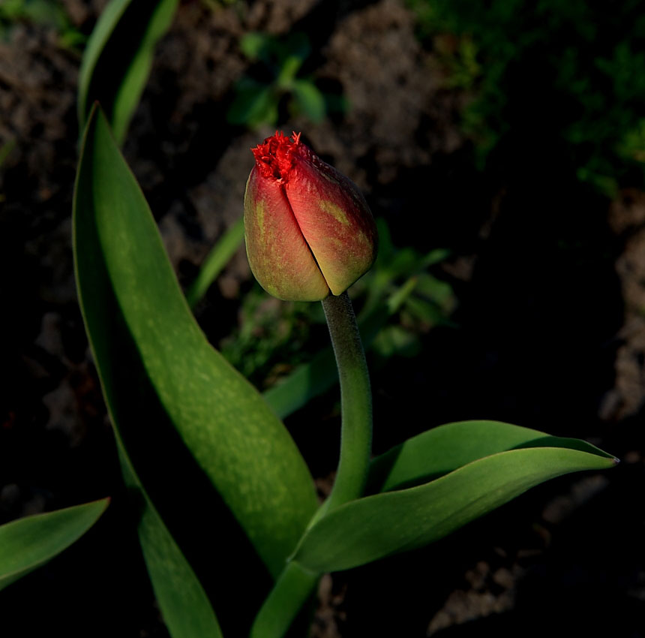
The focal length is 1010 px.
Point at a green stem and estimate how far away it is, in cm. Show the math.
Pixel: (349, 464)
Edge pixels: (283, 635), (346, 293)
Span in pixels = √((346 − 283)² + (635 − 293)²) = 348 px
Real span ≈ 11.5 cm
Distance from the camera = focal length × real span / span in pixels = 1010 × 11.5 / 348 = 33.4 cm
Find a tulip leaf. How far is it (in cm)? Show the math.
Pixel: (175, 356)
Edge pixels: (85, 131), (284, 559)
Span in pixels = √((284 − 85)² + (559 − 131)²) = 472 px
Real span ≈ 16.6 cm
Distance from the camera = focal length × real span / span in pixels = 1010 × 16.6 / 472 = 35.5 cm
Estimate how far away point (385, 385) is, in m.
0.53
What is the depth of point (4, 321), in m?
0.50
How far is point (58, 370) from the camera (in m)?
0.49
